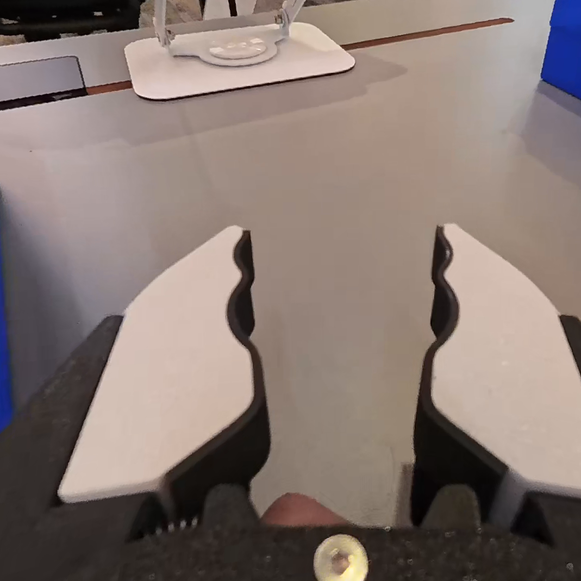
[request] distance the white stand at (238, 60) and the point at (197, 206)
(in cm)
[reply] They're about 23.6 cm apart.
[request] Which of the point at (558, 6) and the white stand at (238, 60) is at the front, depth-wise?
[reply] Closer: the point at (558, 6)
[request] Which is nearer in depth, the point at (512, 562) or the grey table at (334, 168)?
[reply] Should be the point at (512, 562).
[request] Determine the distance from the point at (558, 6) to the point at (210, 34). (in cm)
[reply] Straight line: 37.9 cm.
[request] which one is more distant the point at (210, 34) or the point at (240, 407)
[reply] The point at (210, 34) is deeper.
[request] Depth of the point at (197, 206) from the viewer? (in cm)
[reply] Roughly 30.2 cm from the viewpoint.
